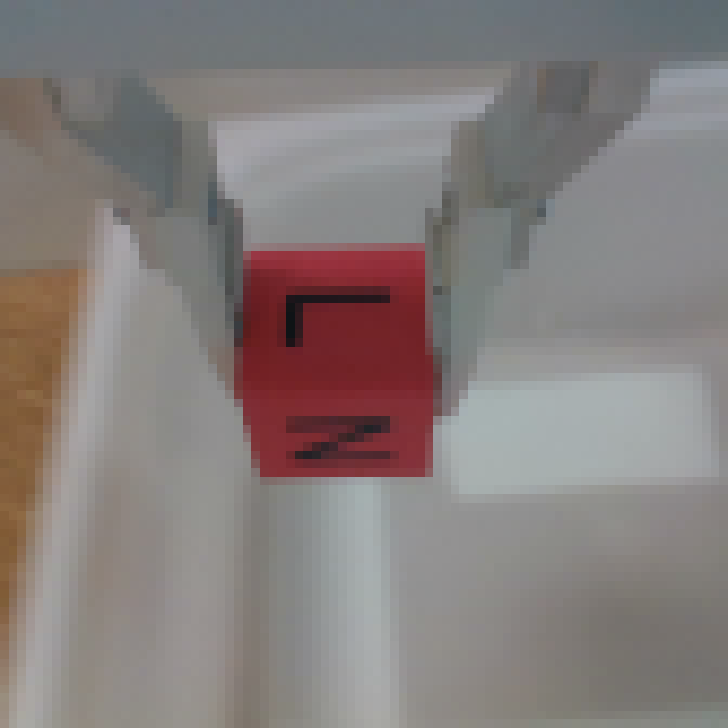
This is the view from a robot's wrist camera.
what is the distance from camera to the spot at (4, 290) minus the distance to the spot at (186, 463)
Measure in inches. 5.5
what is the distance from camera to the spot at (463, 73) minus the distance to the spot at (264, 697)
Measure in inches. 4.2
From the camera, how far is the spot at (125, 255) in inches? 10.5
Between the spot at (4, 290) and the spot at (186, 463), how far is it in inches? 7.4
What's the distance from my viewpoint to the spot at (333, 169) in inches? 12.1
What's the range from the camera to the spot at (585, 637) in inches? 10.6
How far is it from the spot at (463, 73) over to the spot at (585, 637) in inches? 9.0
